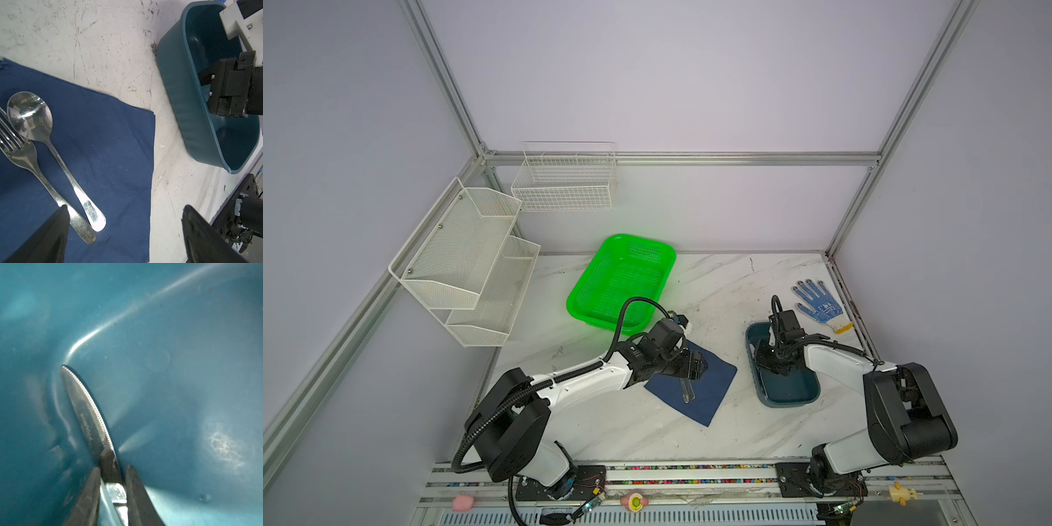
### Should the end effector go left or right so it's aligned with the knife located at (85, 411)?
left

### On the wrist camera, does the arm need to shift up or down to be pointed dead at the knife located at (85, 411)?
up

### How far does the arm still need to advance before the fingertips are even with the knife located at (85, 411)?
approx. 1.2 centimetres

